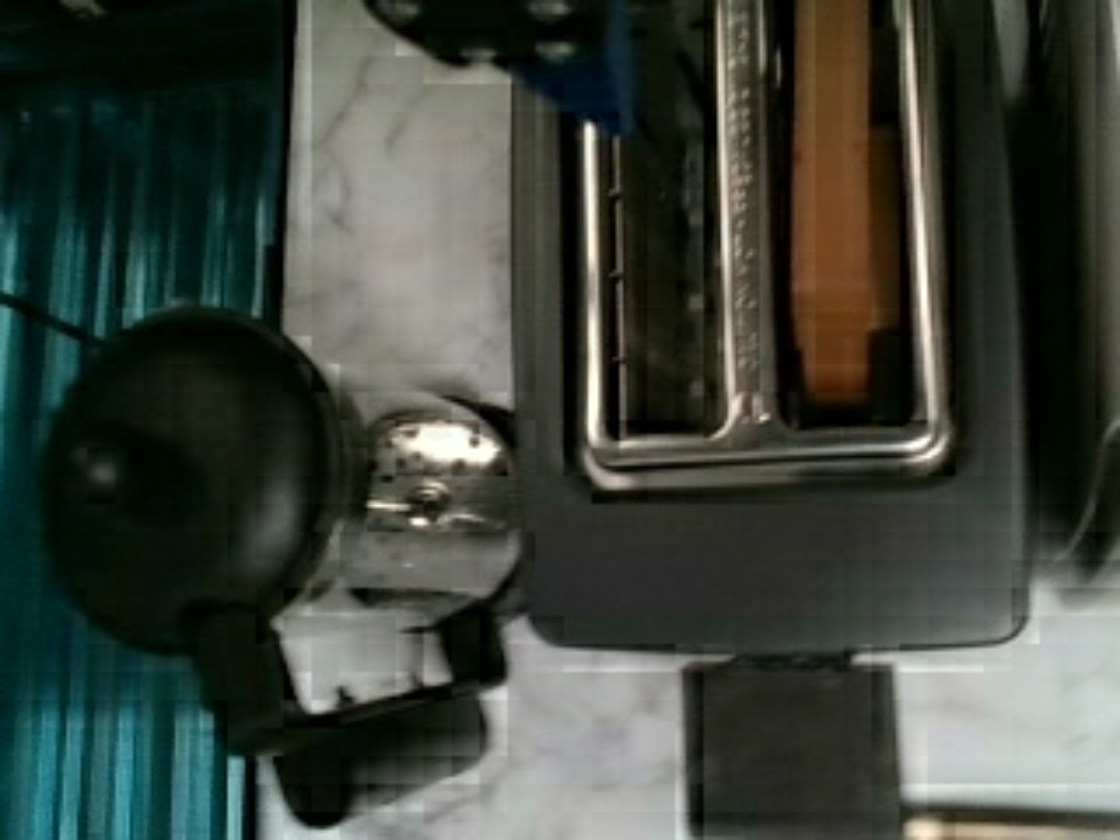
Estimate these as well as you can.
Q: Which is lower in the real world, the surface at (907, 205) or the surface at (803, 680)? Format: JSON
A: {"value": "surface at (803, 680)"}
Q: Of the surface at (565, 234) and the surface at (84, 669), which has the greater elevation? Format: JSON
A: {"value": "surface at (565, 234)"}
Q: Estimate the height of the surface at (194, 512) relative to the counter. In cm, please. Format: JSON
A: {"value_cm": 20.2}
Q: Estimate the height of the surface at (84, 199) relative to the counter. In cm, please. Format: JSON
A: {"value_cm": 0.0}
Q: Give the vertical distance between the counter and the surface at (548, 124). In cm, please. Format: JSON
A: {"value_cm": 18.2}
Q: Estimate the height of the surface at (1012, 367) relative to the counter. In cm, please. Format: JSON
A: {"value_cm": 18.1}
